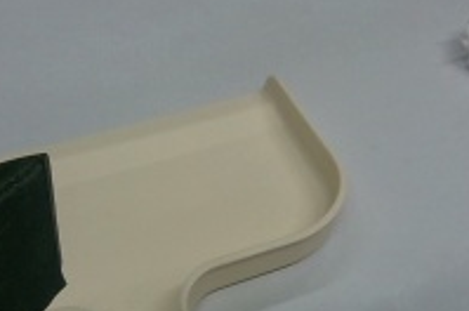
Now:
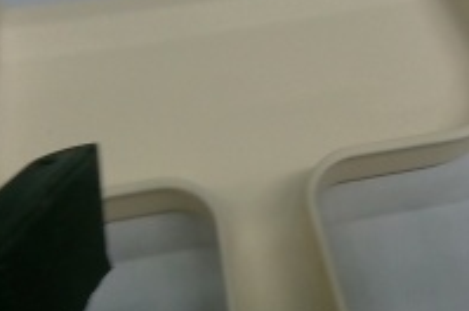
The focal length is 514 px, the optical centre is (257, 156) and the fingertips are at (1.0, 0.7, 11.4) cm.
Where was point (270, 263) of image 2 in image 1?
out of view
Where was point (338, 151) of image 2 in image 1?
[206, 263]
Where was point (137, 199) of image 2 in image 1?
out of view
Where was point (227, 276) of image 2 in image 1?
out of view
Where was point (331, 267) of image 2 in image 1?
out of view
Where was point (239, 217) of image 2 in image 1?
out of view
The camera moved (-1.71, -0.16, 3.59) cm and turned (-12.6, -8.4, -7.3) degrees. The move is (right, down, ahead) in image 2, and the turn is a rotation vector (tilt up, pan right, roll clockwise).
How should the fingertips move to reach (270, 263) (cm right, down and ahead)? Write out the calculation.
Match in image 1: out of view, so can't triangulate
Depth ≈ 14.3 cm
Right of the camera = (x - centre x) · depth / focal length = (270 - 257) · 14.3 / 514 = 0.4 cm
Down from the camera = (y - centre y) · depth / focal length = (263 - 156) · 14.3 / 514 = 3.0 cm
Offset = (right, down, depth) - fingertips = (0.4, 3.0, 14.3) - (1.0, 0.7, 11.4) = (-0.6, 2.3, 2.9) cm
Between the fingers? no
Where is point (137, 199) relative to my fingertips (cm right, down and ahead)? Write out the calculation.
Match in image 1: out of view, so can't triangulate
Depth ≈ 14.5 cm
Right of the camera = (x - centre x) · depth / focal length = (137 - 257) · 14.5 / 514 = -3.4 cm
Down from the camera = (y - centre y) · depth / focal length = (199 - 156) · 14.5 / 514 = 1.2 cm
Offset = (right, down, depth) - fingertips = (-3.4, 1.2, 14.5) - (1.0, 0.7, 11.4) = (-4.4, 0.5, 3.1) cm
Between the fingers? no
